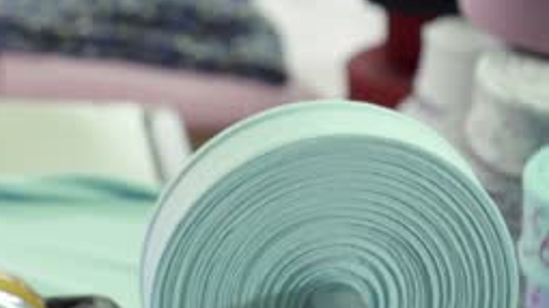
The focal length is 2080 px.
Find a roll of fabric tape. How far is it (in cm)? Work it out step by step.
Position in the image: (313, 240)
Opposite edges: (145, 266), (511, 248)
Apparent size = √((511 − 145)² + (266 − 248)²) = 366 px
True size ≈ 18.6 cm
Distance from the camera = focal length × true size / apparent size = 2080 × 18.6 / 366 = 105.7 cm
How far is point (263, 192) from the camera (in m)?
1.036
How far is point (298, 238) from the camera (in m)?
1.050
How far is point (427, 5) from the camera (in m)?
1.530
